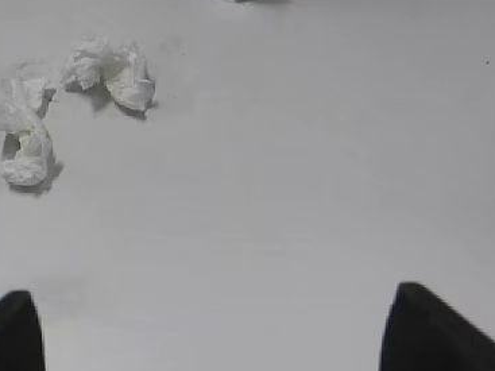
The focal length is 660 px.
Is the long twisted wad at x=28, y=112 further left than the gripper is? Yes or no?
yes
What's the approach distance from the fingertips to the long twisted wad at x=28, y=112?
Around 34.9 cm to go.
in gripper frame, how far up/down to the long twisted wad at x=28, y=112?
You'd move 6.0 cm down.
